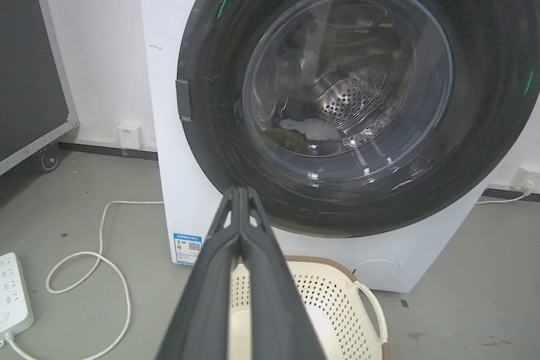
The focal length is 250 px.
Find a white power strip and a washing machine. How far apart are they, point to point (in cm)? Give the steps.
White power strip: at (1, 292), depth: about 57.0 cm
Washing machine: at (346, 104), depth: about 42.8 cm
Offset across the image: about 84.6 cm
Depth offset = 57.0 - 42.8 = 14.2 cm
Straight-line distance = sqrt(offset across the image^2 + depth offset^2) = sqrt(84.6^2 + 14.2^2) = 85.8 cm
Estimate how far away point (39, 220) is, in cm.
81.7
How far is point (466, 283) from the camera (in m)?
0.686
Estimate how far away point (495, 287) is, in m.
0.674
